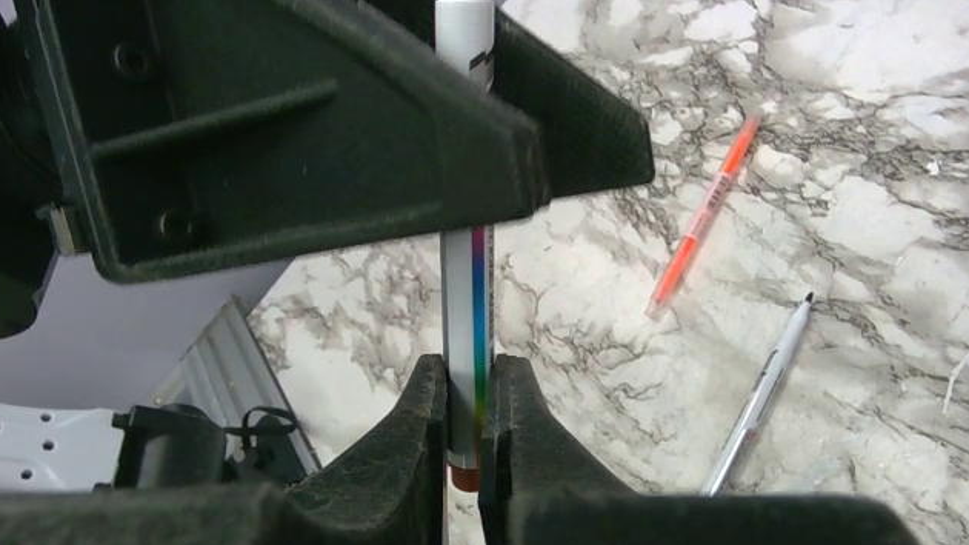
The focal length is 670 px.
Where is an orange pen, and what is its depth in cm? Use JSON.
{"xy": [723, 180], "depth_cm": 41.5}
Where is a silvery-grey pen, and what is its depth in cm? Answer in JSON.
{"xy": [779, 359], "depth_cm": 34.6}
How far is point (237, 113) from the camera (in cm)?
10.9
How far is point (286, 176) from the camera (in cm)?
11.2
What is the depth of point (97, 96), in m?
0.12
